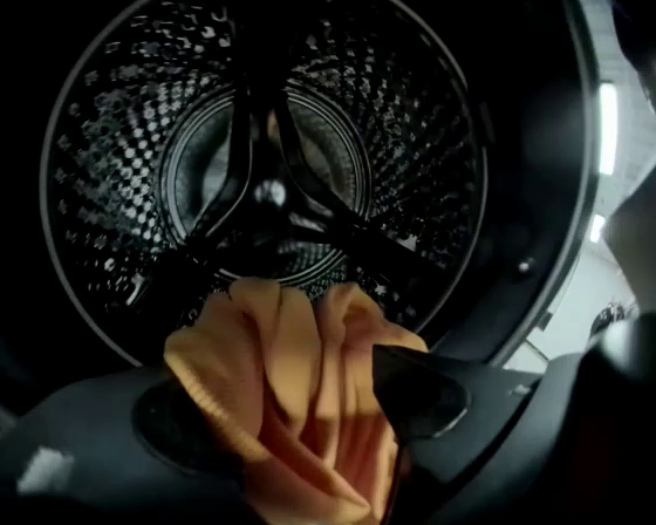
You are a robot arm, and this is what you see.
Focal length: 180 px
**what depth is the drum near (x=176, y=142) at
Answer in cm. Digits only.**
25.1

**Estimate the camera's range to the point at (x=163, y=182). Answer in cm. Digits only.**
26.9

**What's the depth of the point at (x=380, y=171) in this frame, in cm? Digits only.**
40.6

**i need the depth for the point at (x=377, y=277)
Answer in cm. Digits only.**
36.8

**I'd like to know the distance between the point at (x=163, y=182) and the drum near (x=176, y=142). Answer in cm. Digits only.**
9.1

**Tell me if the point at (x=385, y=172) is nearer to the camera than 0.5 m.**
yep

